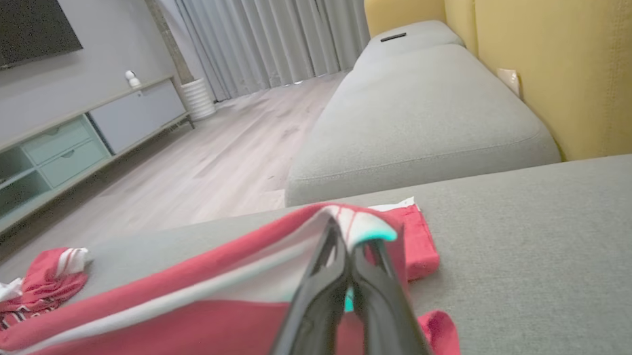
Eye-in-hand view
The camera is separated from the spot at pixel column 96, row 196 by 2.31 metres.
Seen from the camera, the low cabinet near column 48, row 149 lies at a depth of 2.07 metres.
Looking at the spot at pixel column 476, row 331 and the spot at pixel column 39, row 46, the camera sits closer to the spot at pixel column 476, row 331.
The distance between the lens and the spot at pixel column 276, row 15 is 3.72 metres.
